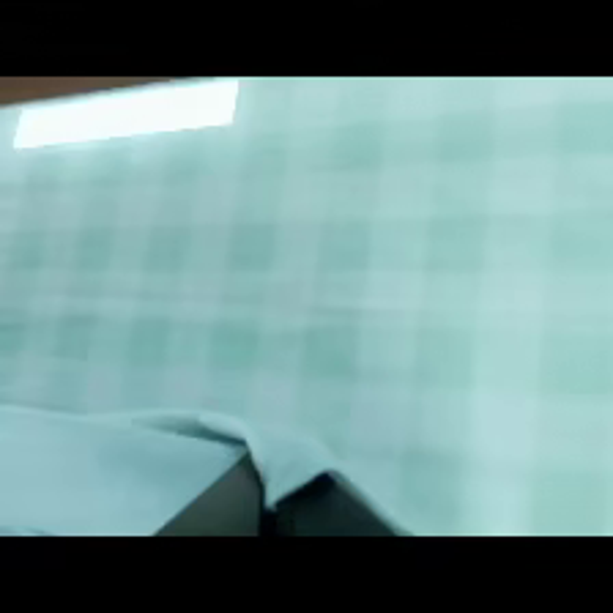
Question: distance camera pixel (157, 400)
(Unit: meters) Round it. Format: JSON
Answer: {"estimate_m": 0.50}

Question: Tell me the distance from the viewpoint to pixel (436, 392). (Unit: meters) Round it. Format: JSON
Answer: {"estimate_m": 0.41}

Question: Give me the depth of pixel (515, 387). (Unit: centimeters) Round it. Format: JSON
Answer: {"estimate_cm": 39}

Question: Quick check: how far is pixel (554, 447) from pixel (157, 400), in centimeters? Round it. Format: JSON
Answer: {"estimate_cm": 29}

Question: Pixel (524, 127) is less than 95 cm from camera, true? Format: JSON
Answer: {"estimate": true}

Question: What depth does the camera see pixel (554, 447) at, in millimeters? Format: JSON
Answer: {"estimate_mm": 373}

